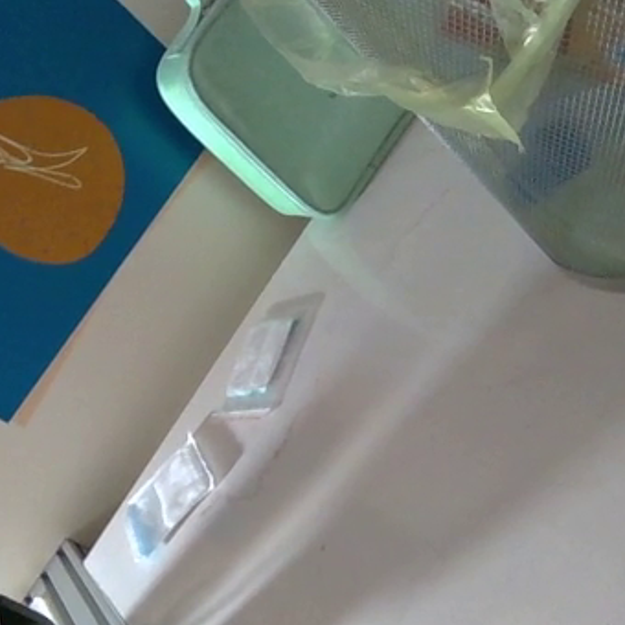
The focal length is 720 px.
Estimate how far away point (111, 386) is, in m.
0.792
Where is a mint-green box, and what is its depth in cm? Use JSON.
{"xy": [295, 131], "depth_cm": 70.8}
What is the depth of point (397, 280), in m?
0.632
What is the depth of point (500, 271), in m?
0.544
